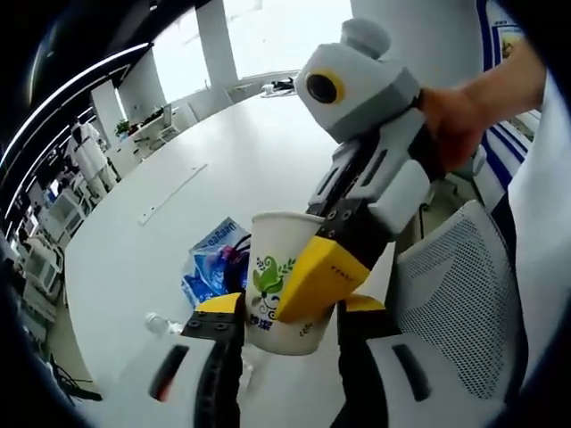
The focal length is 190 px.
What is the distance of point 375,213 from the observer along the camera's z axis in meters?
0.072

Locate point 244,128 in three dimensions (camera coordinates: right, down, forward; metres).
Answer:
(-0.209, -0.372, 0.761)

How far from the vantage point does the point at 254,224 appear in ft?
0.329

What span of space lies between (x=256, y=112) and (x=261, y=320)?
1.084 metres

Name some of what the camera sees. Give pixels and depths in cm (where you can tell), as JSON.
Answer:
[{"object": "grey mesh chair", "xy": [455, 303]}, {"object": "white paper cup", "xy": [266, 290], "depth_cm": 8.9}, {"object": "white table", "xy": [223, 169], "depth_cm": 51.8}]

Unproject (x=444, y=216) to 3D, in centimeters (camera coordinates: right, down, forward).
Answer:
(125.7, 3.1, 115.8)

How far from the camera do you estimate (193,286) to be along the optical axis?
0.804 feet

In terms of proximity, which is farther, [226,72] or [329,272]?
[226,72]

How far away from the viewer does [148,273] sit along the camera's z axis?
0.290m

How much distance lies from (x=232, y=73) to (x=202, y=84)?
841 mm

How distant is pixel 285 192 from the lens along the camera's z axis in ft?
1.334

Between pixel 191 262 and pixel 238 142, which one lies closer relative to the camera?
pixel 191 262

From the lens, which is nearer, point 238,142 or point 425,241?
point 425,241

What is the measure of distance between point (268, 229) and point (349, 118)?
0.086 metres

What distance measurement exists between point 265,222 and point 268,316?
4.9 cm

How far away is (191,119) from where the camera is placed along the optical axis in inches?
113.77

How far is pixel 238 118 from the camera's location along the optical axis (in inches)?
36.46

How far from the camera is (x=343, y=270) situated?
7.3 centimetres
